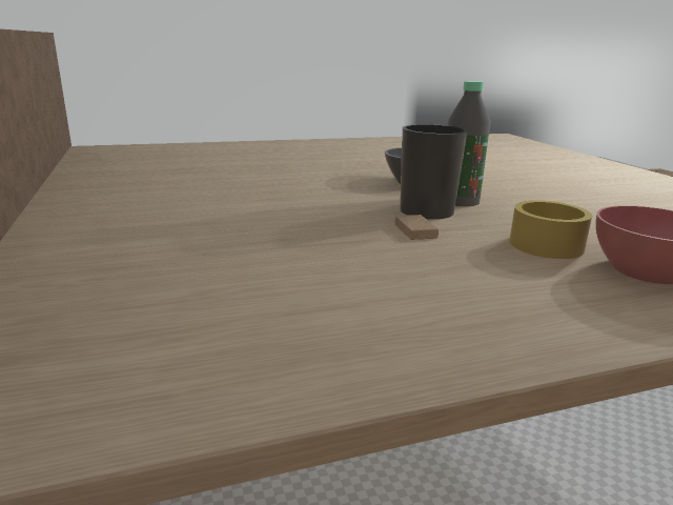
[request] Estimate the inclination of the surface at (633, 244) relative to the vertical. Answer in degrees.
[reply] Approximately 11 degrees.
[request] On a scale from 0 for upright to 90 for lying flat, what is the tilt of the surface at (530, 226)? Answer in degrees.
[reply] Approximately 0 degrees.
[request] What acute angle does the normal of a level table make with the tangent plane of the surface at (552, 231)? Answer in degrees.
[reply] Approximately 0 degrees.
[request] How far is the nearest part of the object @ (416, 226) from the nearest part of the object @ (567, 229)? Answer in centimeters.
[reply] Approximately 9.4 cm.
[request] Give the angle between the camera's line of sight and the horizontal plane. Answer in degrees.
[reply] Approximately 22 degrees.
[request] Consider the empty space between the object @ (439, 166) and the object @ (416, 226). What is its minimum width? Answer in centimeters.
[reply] Approximately 2.3 cm.
